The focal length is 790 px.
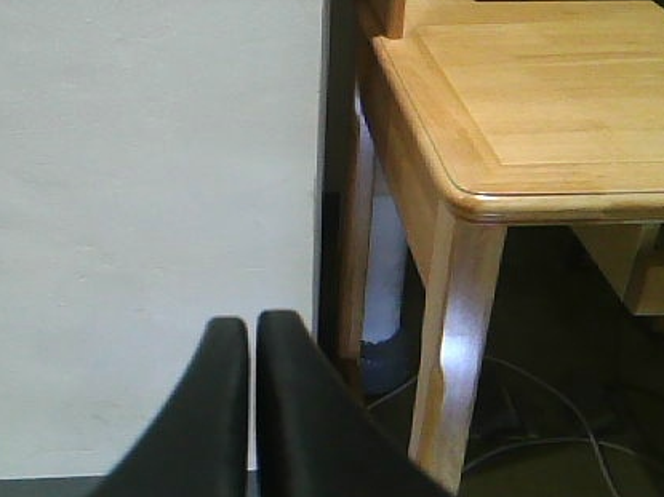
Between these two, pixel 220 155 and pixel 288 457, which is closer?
pixel 288 457

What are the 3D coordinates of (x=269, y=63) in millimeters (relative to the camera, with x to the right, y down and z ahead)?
(-60, -183, 770)

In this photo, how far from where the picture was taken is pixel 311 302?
3.125 ft

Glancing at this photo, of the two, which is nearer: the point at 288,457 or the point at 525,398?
the point at 288,457

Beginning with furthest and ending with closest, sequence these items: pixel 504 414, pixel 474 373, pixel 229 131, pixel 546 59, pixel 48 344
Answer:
pixel 504 414
pixel 48 344
pixel 229 131
pixel 546 59
pixel 474 373

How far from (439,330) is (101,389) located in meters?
0.523

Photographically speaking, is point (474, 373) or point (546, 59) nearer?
point (474, 373)

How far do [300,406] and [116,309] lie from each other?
0.874 m

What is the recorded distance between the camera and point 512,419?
1.387 metres

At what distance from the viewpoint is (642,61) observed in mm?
739

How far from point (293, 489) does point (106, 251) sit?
839mm

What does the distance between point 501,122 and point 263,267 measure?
0.375 meters

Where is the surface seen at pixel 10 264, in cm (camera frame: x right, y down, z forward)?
(-36.2, 2.0, 87.3)

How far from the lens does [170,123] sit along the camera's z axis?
796 mm

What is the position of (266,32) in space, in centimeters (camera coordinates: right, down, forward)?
(-6.2, -20.9, 75.1)

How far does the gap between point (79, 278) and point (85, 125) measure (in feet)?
0.654

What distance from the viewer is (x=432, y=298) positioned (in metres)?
0.638

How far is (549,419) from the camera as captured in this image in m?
1.397

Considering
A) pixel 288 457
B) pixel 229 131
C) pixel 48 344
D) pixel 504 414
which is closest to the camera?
pixel 288 457

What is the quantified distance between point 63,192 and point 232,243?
0.196 m

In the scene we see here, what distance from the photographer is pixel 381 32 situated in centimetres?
78.9

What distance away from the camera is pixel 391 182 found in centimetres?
76.3

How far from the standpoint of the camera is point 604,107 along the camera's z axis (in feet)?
2.163
